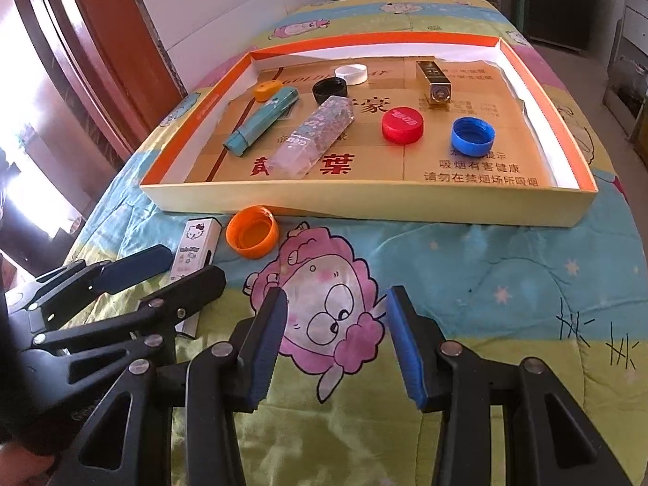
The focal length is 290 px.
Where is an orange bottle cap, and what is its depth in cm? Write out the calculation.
Position in the image: (252, 233)
Edge pixels: (235, 250), (272, 213)
Size in the image = sqrt((272 - 235)**2 + (250 - 213)**2) = 52 px
Actual size ~ 3.1 cm
Depth = focal length * actual size / size in the image = 290 * 3.1 / 52 = 17.3 cm
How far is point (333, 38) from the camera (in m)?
0.275
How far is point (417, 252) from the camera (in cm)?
14.2
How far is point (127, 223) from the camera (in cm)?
20.5
